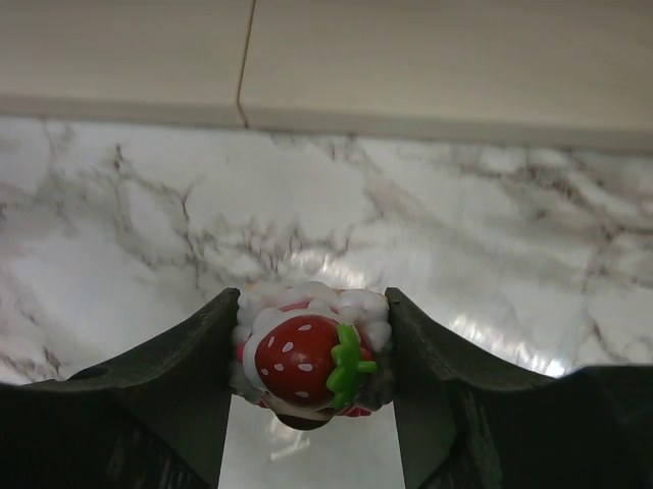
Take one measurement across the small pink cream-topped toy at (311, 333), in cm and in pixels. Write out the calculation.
Actual span ≈ 4.3 cm
Endpoints: (311, 282), (311, 428)
Span in the image = 428 − 282 = 146 px
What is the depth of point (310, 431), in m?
0.20
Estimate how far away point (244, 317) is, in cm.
12.8
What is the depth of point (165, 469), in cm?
7.7
